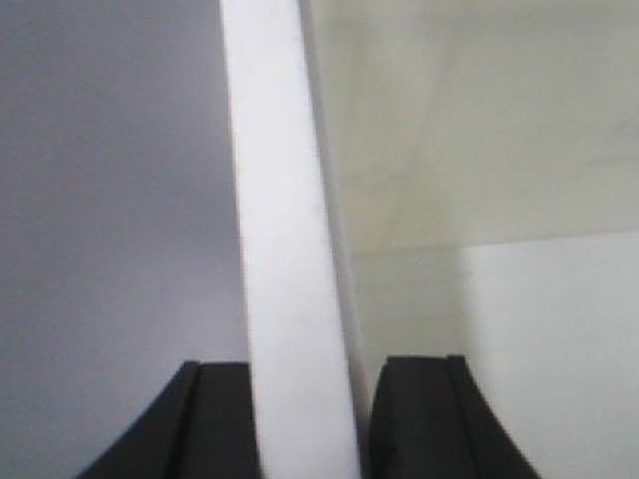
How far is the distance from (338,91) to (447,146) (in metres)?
0.053

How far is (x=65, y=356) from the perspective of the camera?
40.30 inches

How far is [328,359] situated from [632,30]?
13.6cm

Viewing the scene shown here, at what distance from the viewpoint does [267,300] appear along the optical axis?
0.111 m

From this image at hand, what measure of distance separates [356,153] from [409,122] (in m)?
0.025

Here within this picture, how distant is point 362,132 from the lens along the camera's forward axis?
221mm

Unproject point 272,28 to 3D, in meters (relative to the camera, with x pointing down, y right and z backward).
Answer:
(-0.035, -0.008, -0.122)

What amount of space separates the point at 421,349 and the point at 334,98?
15.1 centimetres

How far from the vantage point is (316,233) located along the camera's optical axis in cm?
10.9

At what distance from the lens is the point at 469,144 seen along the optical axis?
0.239 m

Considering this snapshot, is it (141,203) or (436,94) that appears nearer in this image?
(436,94)

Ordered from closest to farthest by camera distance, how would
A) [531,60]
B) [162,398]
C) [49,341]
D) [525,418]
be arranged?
1. [162,398]
2. [531,60]
3. [525,418]
4. [49,341]

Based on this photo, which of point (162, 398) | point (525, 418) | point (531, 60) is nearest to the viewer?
point (162, 398)

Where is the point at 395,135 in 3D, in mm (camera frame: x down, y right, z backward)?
(-32, 23, -225)

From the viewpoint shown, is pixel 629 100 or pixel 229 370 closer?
pixel 229 370

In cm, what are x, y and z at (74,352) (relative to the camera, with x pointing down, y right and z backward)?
(15.6, -33.9, -102.5)

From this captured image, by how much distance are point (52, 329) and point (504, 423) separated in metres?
0.848

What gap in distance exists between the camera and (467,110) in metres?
0.215

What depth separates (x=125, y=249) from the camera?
1.058m

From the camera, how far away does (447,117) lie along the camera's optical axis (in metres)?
0.218

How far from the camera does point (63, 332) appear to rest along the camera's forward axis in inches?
40.54

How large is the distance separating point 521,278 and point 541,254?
0.017 m

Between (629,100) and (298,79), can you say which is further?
(629,100)
